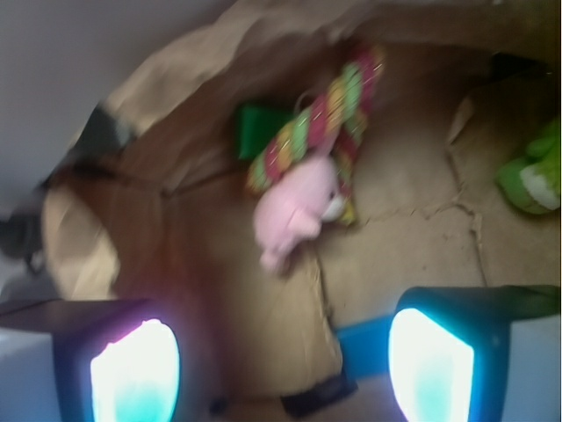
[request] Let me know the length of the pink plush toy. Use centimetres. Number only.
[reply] 6.1
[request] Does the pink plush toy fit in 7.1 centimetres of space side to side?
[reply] yes
